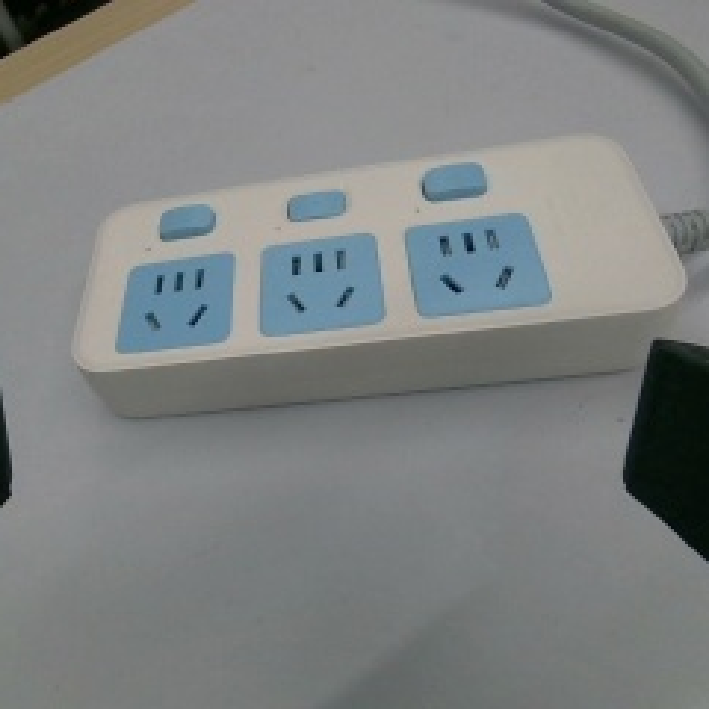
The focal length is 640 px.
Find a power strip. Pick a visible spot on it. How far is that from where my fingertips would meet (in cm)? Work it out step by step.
Where the fingertips would meet: at (323, 397), depth ~ 11.4 cm
Power strip: at (382, 273), depth ~ 17.8 cm
Ahead = object depth - fingertip depth = 17.8 - 11.4 = 6.4 cm
Right of the fingertips ~ 2.2 cm
Down from the fingertips ~ -3.0 cm
Distance = sqrt(ahead**2 + right**2 + down**2) = sqrt(6.4**2 + 2.2**2 + (-3.0)**2) = 7.4 cm
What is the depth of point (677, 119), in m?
0.228
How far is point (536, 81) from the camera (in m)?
0.256
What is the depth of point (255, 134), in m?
0.276
